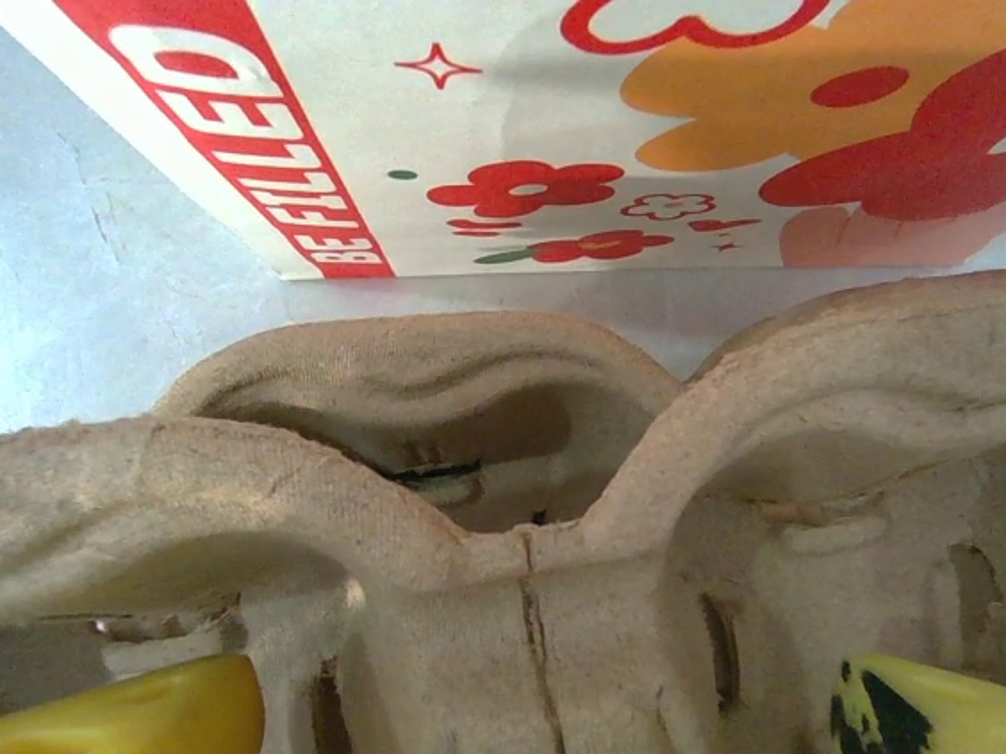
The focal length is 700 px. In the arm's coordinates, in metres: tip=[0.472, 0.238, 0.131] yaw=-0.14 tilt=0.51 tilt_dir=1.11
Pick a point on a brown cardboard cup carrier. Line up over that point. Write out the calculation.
Brown cardboard cup carrier: at (546, 589)
Where the gripper would land: (547, 694)
Error right in the picture ≈ -0.002 m
Error up in the picture ≈ 0.017 m
Picture right, in the arm's axes = (cos(yaw), sin(yaw)) = (cos(-0.14), sin(-0.14)) = (0.990, -0.140)
Picture up, in the arm's axes = (-sin(yaw), cos(yaw)) = (0.140, 0.990)
Move = error right * picture right + error up * picture up = -0.002 * (0.990, -0.140) + 0.017 * (0.140, 0.990) = (0.000, 0.017) m
Target = tip + move = (0.472, 0.238) + (0.000, 0.017) = (0.472, 0.255) m
Distance to move = sqrt(0.000^2 + 0.017^2) = 0.017 m
Already lined up (within 0.02 m)? 0.017 < 0.02, so yes
